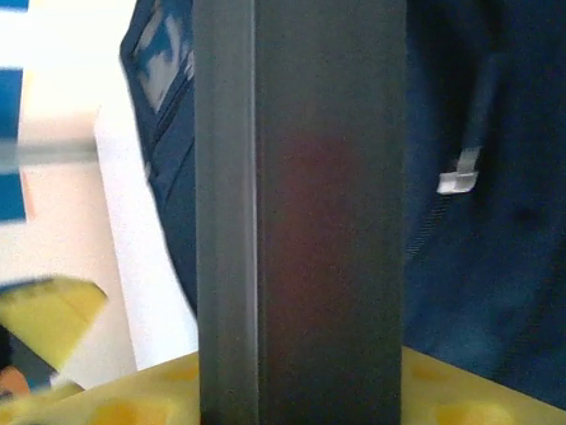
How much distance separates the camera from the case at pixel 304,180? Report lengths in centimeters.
6 centimeters
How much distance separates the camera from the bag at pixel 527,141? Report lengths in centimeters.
20 centimeters
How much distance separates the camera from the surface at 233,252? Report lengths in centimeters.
6 centimeters
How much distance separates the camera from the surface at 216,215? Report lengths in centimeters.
6 centimeters
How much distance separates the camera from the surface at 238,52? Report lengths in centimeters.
6 centimeters
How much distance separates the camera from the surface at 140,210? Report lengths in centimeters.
74 centimeters
